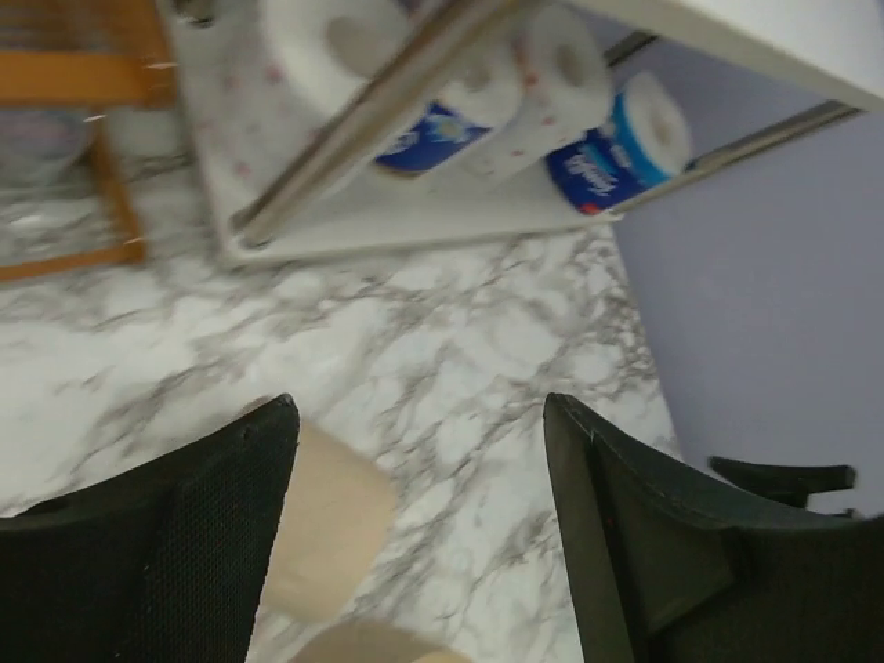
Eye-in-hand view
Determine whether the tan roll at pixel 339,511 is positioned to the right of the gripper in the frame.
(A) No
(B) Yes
A
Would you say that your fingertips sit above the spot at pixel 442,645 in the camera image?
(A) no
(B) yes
B
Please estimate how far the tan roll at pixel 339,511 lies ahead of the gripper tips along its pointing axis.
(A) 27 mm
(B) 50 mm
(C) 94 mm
B
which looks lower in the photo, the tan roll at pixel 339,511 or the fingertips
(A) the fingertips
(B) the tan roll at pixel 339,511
B
